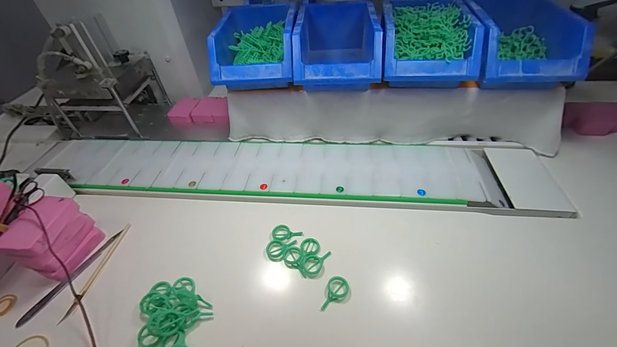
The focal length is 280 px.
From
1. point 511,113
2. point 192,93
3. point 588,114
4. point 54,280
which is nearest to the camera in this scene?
point 54,280

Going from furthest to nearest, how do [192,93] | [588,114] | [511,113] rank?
[192,93] → [588,114] → [511,113]

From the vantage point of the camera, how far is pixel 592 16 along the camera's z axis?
0.514 m

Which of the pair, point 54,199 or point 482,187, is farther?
point 482,187

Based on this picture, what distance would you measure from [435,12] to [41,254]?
605 mm

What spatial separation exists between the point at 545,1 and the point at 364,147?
0.353 metres

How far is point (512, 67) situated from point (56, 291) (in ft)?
2.087

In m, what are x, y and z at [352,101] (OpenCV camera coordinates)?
(0.070, -0.114, 0.437)

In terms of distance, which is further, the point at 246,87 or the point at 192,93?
the point at 192,93

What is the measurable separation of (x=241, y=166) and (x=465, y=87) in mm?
366

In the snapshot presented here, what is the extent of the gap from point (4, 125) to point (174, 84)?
411mm

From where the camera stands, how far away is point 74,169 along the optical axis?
0.466 m

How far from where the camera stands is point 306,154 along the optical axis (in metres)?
0.467

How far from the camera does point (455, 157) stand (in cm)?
44.0

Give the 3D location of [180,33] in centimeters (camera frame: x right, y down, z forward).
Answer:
(-26.0, -28.5, 56.2)

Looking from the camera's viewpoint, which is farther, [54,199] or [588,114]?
[588,114]

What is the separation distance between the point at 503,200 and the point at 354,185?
0.690 feet

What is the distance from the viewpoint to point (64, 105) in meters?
0.528

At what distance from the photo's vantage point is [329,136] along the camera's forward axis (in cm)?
48.6

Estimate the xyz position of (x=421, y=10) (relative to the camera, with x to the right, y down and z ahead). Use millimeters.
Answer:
(178, -257, 436)

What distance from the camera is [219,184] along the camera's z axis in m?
0.433

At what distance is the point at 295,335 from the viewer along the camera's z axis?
2.205ft

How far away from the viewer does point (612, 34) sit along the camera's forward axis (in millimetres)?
662
